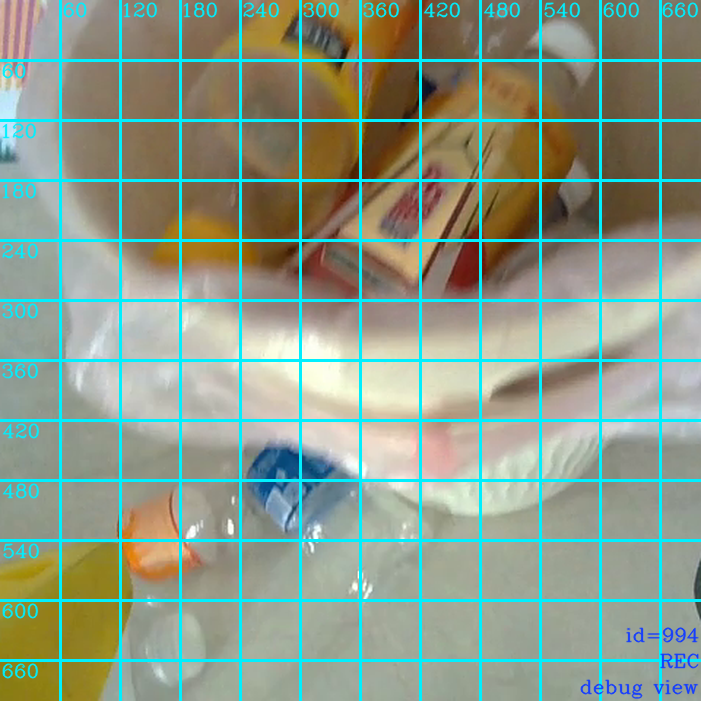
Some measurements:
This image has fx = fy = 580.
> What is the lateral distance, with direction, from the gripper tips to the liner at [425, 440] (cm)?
Approximately 0.4 centimeters to the right.
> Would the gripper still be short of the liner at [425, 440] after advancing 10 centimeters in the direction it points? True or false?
False.
